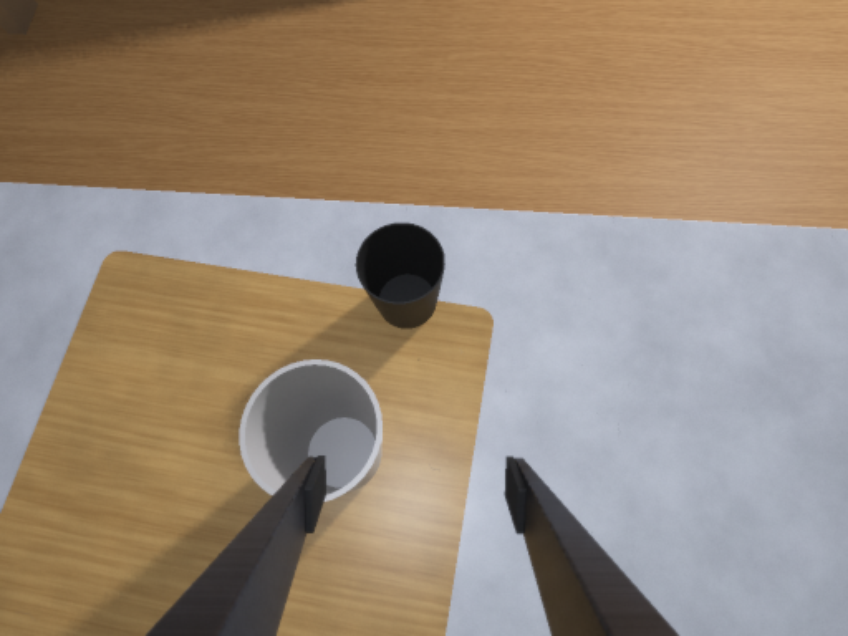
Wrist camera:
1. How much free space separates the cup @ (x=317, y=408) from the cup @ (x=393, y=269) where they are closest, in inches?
2.3
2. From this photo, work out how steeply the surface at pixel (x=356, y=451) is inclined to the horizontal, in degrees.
0
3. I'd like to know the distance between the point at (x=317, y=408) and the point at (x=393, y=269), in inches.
4.8
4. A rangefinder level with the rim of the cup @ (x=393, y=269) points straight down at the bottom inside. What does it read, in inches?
2.6
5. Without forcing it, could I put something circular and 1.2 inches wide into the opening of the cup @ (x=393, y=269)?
yes
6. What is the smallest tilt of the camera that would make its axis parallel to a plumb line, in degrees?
20
